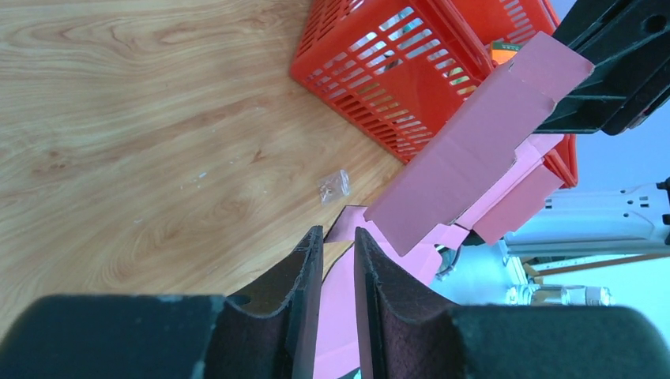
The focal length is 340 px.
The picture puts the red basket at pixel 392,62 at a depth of 40.4 cm.
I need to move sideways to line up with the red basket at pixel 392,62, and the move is 6.1 cm to the right.
